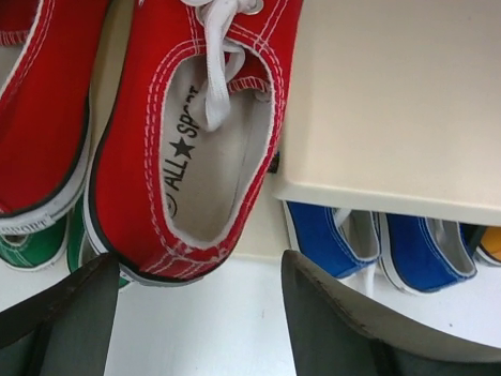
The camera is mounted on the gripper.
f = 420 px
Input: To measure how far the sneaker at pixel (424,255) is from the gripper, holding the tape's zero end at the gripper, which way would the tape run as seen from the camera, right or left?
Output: Right
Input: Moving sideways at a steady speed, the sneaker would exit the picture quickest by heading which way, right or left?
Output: Right
